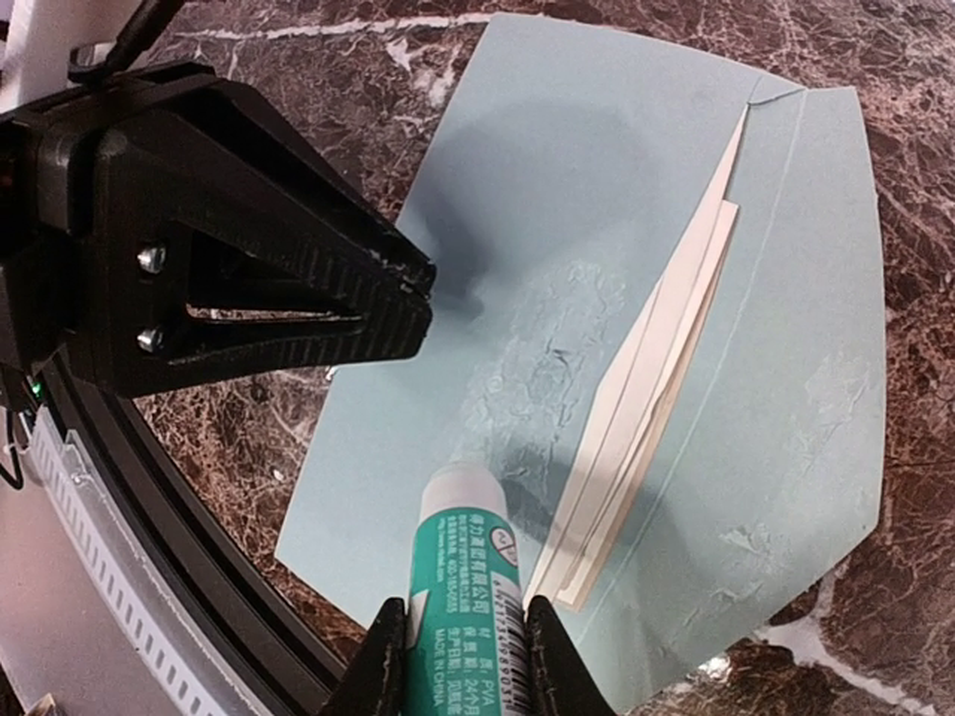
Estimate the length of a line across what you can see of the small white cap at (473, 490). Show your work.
Physical size ≈ 1.8 cm
Edge pixels: (425, 492), (502, 489)
Size in the image = √((502 − 425)² + (492 − 489)²) = 77 px
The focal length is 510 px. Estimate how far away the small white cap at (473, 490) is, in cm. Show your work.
Depth = focal length × physical size ÷ size in the image = 510 × 1.8 ÷ 77 = 11.9 cm
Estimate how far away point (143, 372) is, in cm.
10.0
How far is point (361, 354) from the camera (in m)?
0.116
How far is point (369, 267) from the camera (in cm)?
10.5
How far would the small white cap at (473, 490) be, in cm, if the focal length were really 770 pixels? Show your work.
Depth = focal length × physical size ÷ size in the image = 770 × 1.8 ÷ 77 = 18.0 cm
